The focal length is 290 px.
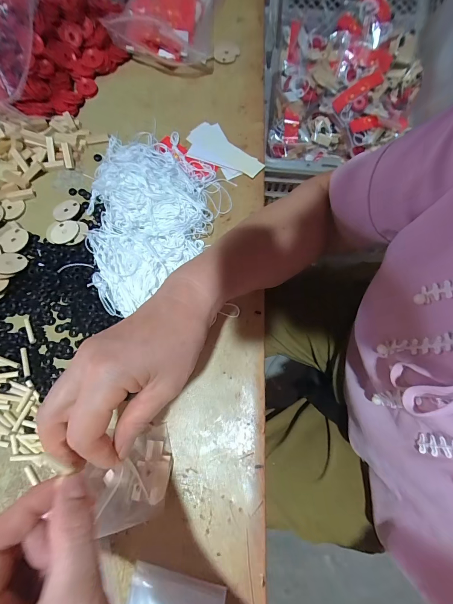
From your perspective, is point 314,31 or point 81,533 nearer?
point 81,533

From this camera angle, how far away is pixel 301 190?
33.1 centimetres

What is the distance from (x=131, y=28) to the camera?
39.0cm

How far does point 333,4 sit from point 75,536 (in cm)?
78.9

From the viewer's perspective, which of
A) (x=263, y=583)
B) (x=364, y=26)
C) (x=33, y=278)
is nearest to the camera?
(x=263, y=583)

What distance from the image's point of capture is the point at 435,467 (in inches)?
9.19

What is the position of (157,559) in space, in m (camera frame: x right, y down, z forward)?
(-0.063, 0.236, 0.268)

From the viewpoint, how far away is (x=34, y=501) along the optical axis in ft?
0.54

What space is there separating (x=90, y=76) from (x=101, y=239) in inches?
10.08

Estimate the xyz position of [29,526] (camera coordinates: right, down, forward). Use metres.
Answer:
(-0.109, 0.124, 0.162)

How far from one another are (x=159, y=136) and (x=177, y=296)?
1.051 feet

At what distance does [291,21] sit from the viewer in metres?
0.52

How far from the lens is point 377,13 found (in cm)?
52.9

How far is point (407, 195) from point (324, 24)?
0.51m

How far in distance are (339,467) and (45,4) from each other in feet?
2.34

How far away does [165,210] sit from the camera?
0.34m

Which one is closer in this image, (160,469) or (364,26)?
(160,469)

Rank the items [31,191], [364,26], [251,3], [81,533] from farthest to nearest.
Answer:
[364,26] > [251,3] > [31,191] > [81,533]

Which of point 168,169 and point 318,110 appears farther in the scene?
point 318,110

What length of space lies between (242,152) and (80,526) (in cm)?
40.0

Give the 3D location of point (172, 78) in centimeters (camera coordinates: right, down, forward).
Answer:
(-7.3, -30.2, 39.5)

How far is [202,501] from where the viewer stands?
0.28m

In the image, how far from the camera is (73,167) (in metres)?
0.38
